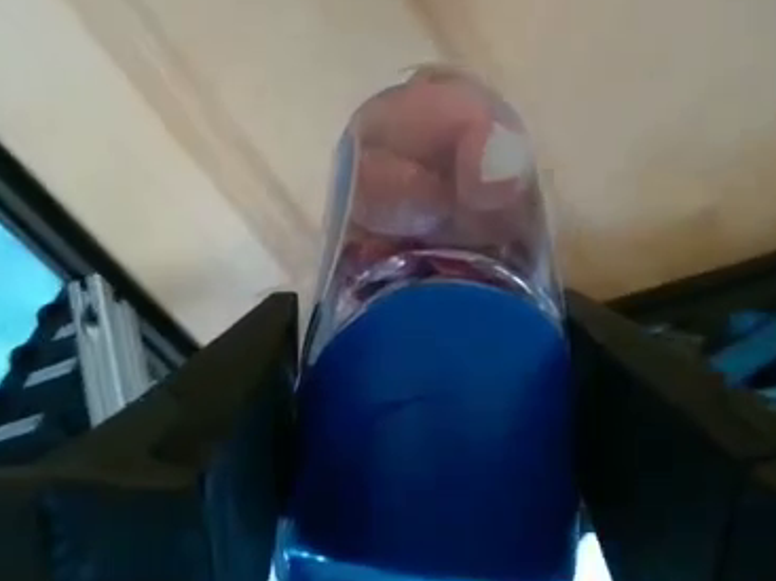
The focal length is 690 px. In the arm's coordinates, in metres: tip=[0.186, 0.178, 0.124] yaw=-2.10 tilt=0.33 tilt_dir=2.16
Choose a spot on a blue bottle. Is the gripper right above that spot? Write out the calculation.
Blue bottle: at (430, 328)
Spot straight below the gripper: (462, 27)
Gap right in the image ≈ 0.000 m
Gap up in the image ≈ 0.021 m (measured parallel to the ground, though from here the point appears below the landing spot)
Image right, in the arm's axes = (cos(yaw), sin(yaw)) = (cos(-2.10), sin(-2.10)) = (-0.505, -0.863)
Image up, in the arm's axes = (-sin(yaw), cos(yaw)) = (0.863, -0.505)
Move = gap right · image right + gap up · image up = 0.000 · (-0.505, -0.863) + 0.021 · (0.863, -0.505) = (0.018, -0.011) m
Goal = tip + move = (0.186, 0.178) + (0.018, -0.011) = (0.204, 0.167) m
Length of the move = √(0.018² + (-0.011)²) = 0.021 m
Lined up (within 0.02 m)? 0.021 ≥ 0.02, so no
